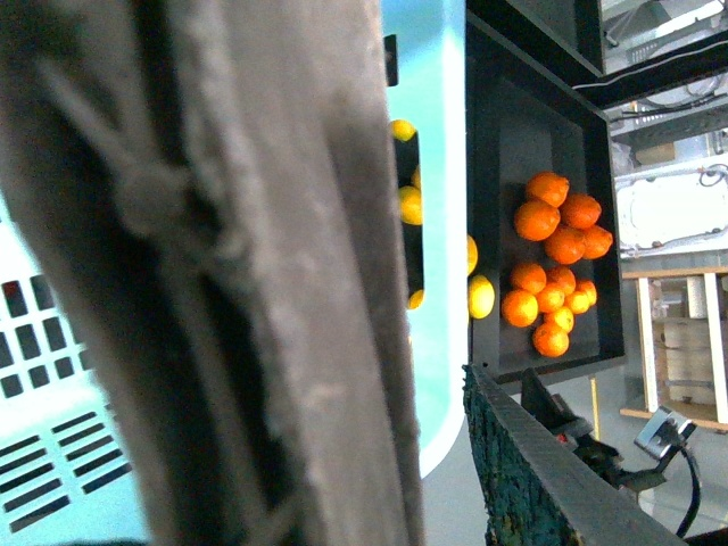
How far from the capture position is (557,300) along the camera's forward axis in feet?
3.042

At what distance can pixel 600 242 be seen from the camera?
41.55 inches

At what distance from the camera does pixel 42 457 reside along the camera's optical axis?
26.4cm

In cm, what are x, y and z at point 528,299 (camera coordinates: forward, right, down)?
(86.6, 31.5, 4.0)

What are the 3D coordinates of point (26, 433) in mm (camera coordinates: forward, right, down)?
(265, -198, 91)

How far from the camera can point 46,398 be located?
274 millimetres

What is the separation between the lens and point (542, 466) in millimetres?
69

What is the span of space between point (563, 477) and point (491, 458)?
19 millimetres

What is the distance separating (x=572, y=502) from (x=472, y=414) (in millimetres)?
34

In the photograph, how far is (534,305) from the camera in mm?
872

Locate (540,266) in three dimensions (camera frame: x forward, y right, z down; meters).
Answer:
(0.979, 0.383, -0.026)

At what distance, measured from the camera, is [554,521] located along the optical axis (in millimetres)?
63

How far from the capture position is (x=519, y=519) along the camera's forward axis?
7.4 centimetres

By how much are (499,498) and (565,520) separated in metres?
0.024

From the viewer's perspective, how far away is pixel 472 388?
9.6cm
